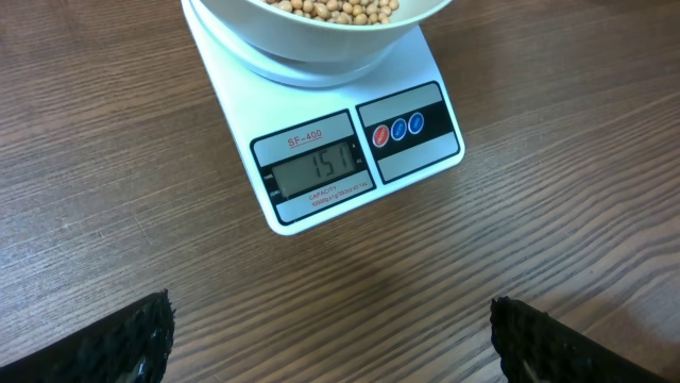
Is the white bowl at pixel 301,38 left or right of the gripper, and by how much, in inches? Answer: Should be 0.7in left.
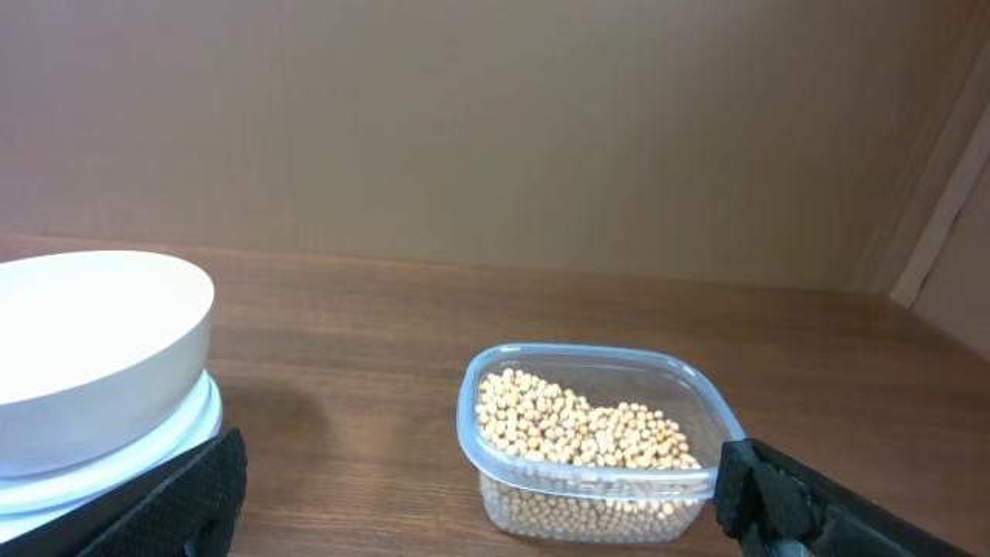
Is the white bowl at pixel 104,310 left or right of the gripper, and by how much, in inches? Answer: Should be 10.7in left.
